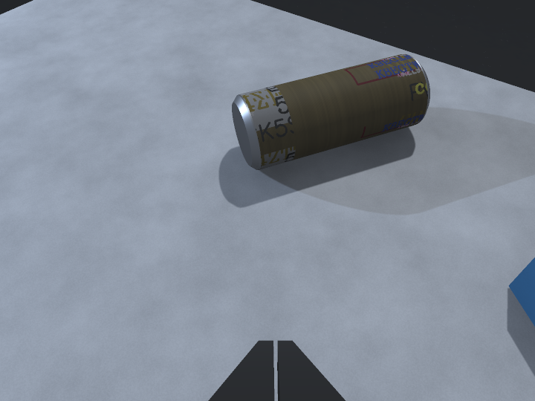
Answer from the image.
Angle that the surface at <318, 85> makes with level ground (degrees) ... 5
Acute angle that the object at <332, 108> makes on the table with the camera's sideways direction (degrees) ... 20
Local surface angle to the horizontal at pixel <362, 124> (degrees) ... 81
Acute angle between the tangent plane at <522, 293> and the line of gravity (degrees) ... 0
